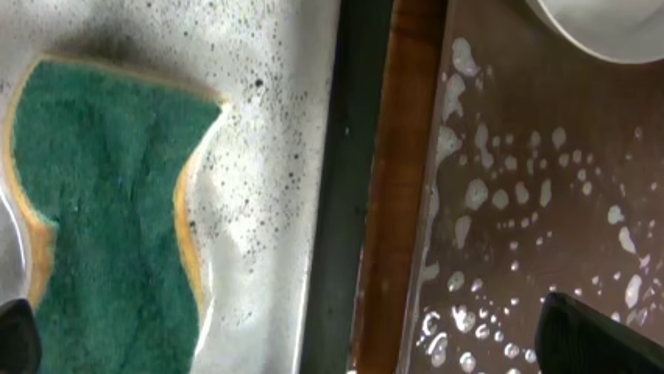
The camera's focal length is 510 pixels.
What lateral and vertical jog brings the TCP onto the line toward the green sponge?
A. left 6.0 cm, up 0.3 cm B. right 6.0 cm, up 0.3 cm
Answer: A
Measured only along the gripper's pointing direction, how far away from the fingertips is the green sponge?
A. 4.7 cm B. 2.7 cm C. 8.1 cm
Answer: C
